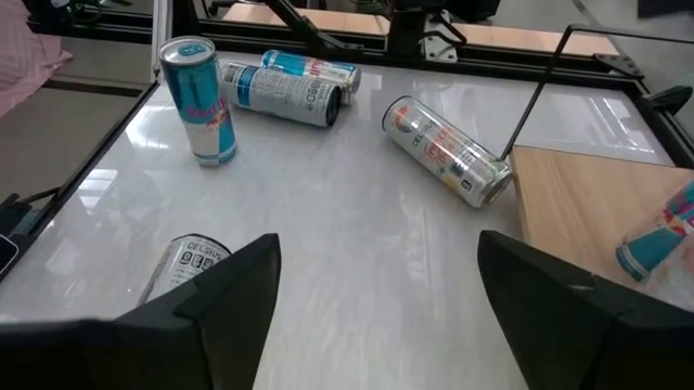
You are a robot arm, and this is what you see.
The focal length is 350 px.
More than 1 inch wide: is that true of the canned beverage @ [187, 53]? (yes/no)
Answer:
yes
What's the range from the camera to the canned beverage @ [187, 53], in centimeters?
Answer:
Looks like 32.8 centimeters.
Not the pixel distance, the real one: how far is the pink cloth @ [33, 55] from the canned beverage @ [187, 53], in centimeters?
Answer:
~222.9 centimeters
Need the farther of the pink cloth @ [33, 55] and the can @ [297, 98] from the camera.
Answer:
The pink cloth is farther.
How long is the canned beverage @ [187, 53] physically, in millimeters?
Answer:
That's around 137 millimeters.
